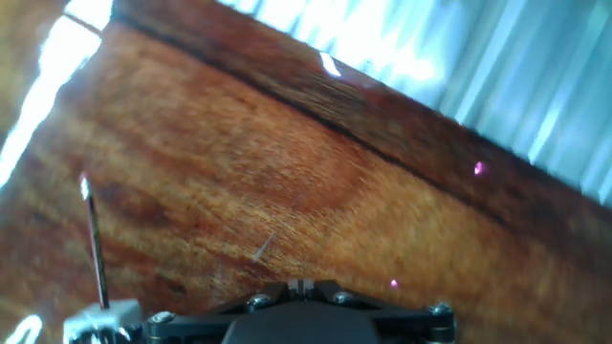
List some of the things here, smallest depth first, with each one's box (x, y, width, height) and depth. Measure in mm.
thin metal rod: [80, 173, 29, 137], 405 mm
translucent corrugated sheet: [220, 0, 392, 207], 427 mm

